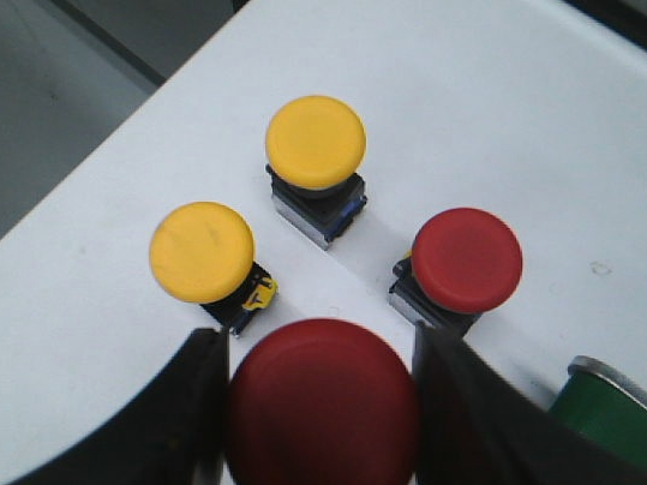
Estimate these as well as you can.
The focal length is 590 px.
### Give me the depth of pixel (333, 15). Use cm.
33.2 cm

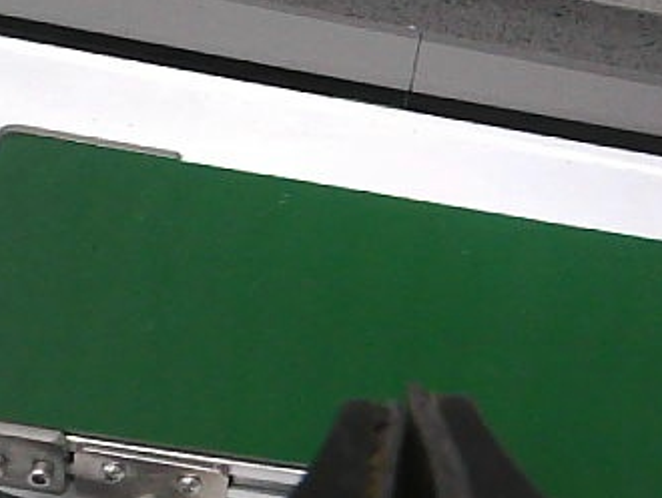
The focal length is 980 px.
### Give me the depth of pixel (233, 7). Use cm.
59.1 cm

